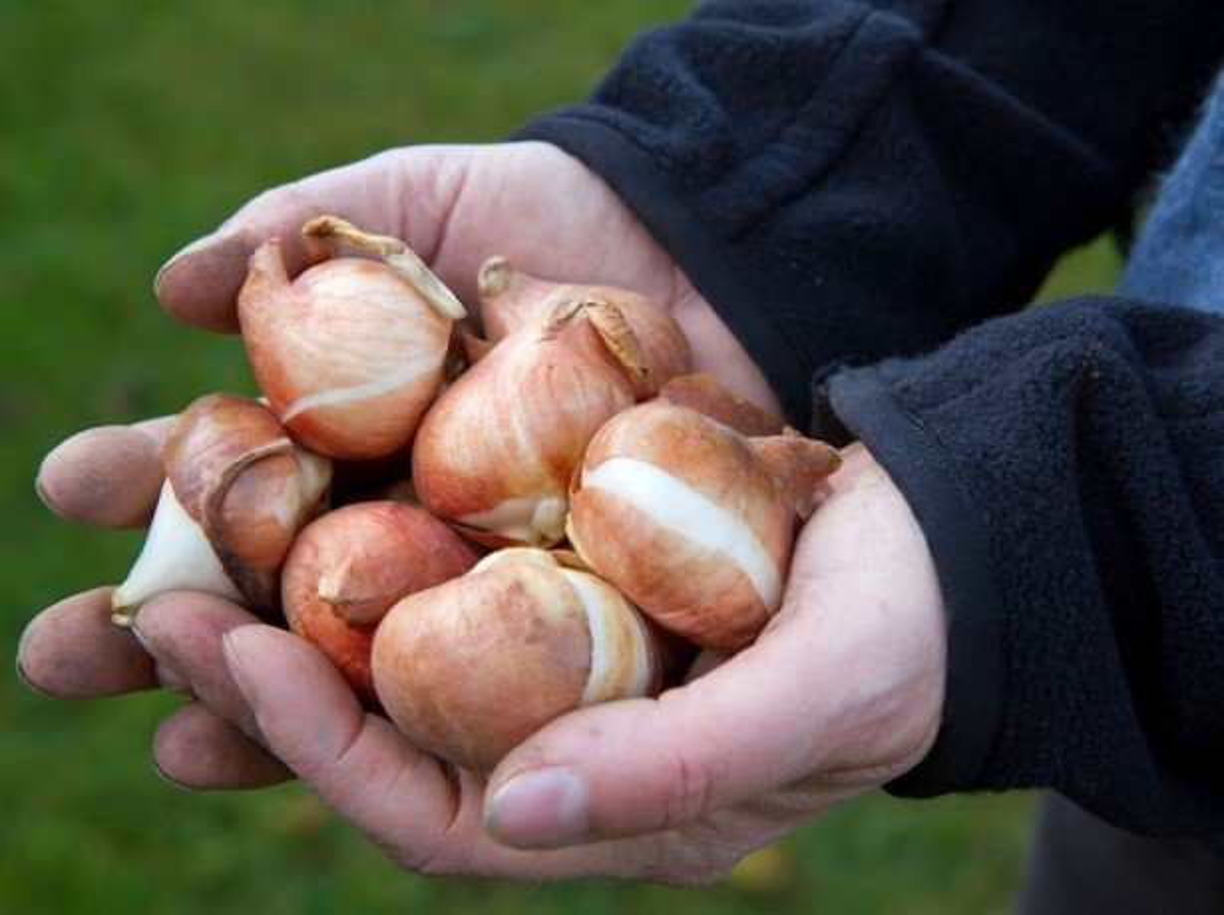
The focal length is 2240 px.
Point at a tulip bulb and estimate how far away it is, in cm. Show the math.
Location: (506, 655)
Edge pixels: (377, 689), (641, 621)
Span in the image = sqrt((641 - 377)**2 + (689 - 621)**2) = 273 px
Physical span ~ 5.2 cm
Depth = focal length * physical span / span in the image = 2240 * 5.2 / 273 = 42.7 cm
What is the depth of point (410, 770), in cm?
44.6
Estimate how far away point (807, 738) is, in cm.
41.5
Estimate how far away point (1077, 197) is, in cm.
56.1
